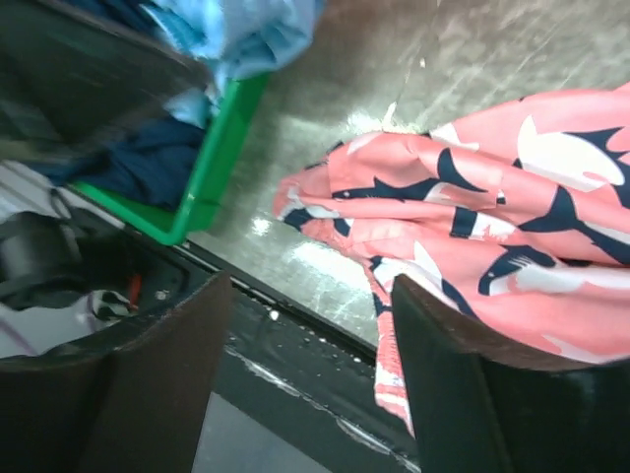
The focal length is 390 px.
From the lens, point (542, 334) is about 24.7 cm away.
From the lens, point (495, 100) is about 32.6 cm away.
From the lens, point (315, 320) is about 39.0 cm away.
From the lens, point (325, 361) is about 38.3 cm away.
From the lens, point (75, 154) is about 17.3 cm away.
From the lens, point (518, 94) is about 31.9 cm away.
